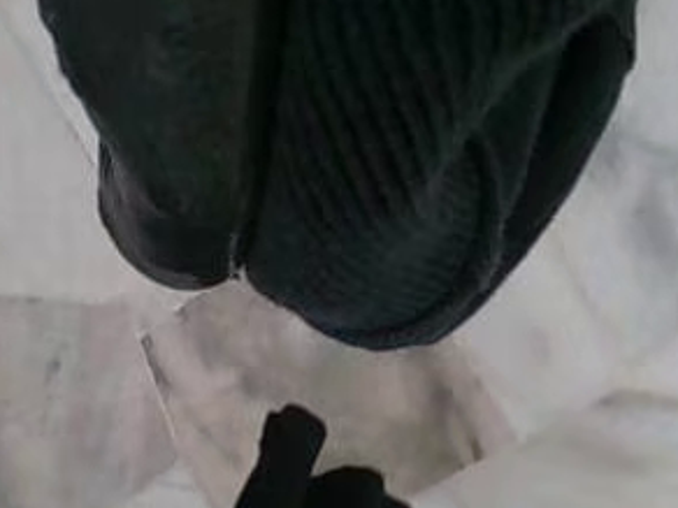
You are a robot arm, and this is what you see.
**Question:** Tell me the distance from the viewpoint to pixel (514, 455). (Unit: m) No need to be exact. Just the number.
**Answer:** 0.88

**Question:** Which is nearer to the camera, would you say: pixel (426, 404) or pixel (409, 328)?
**Answer:** pixel (409, 328)

**Question:** If I'm looking through this camera, how far away is pixel (474, 358) (m)? No need to be exact. Just the number.
**Answer:** 0.84

**Question:** Estimate how far from the lens pixel (22, 409) is. (Unit: m) No need to be exact. Just the number.
**Answer:** 0.97

